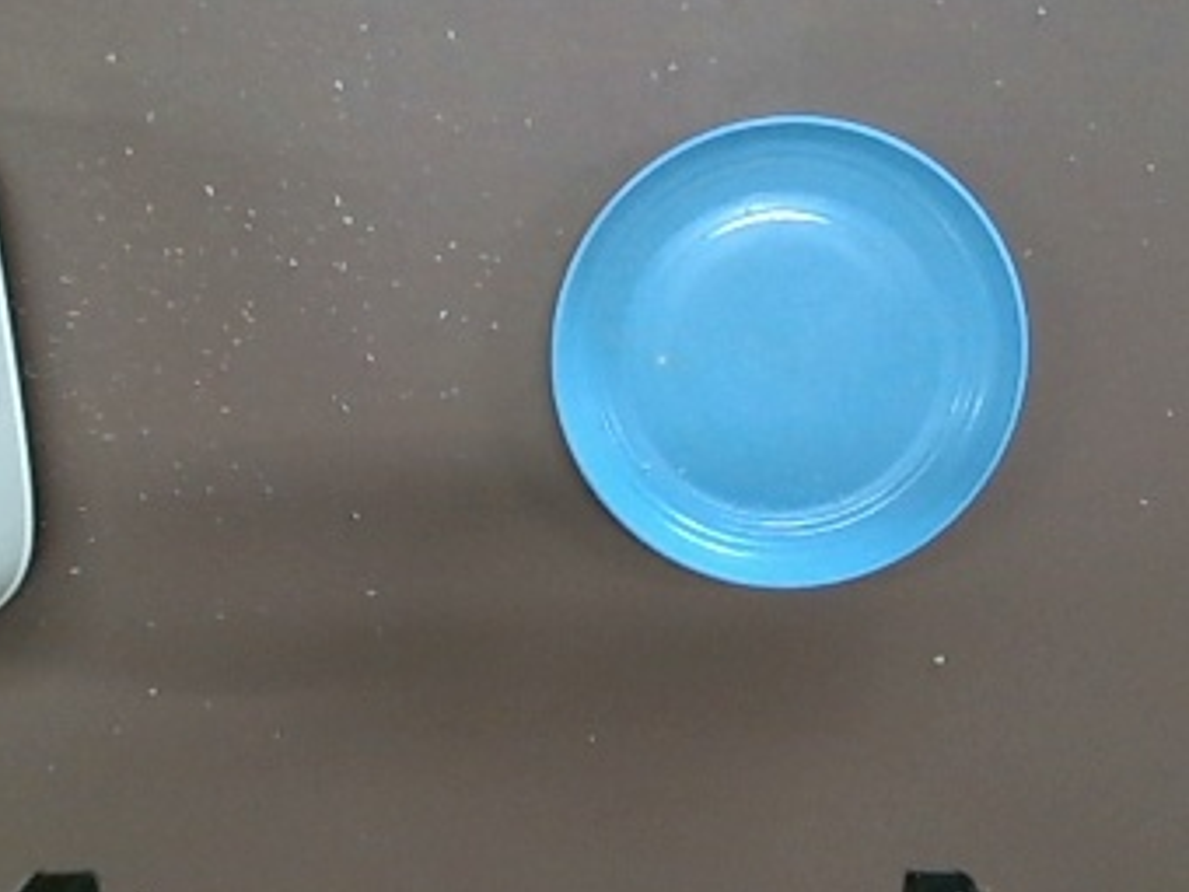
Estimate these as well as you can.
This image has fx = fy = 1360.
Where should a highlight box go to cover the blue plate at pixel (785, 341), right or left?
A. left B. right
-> B.
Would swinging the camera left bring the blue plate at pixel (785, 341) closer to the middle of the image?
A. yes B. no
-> B.
